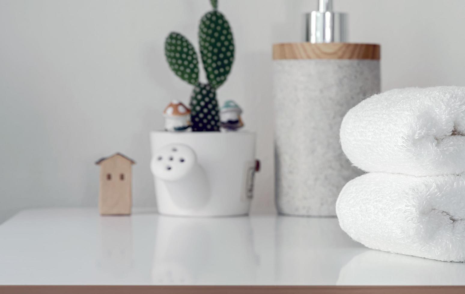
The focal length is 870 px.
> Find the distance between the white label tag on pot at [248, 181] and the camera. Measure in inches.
25.1
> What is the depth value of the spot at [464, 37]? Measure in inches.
27.3
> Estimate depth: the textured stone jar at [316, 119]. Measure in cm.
62.6
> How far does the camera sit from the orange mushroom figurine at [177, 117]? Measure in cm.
63.2
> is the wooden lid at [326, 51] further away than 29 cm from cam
yes
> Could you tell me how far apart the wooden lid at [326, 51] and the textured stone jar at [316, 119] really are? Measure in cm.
5.0
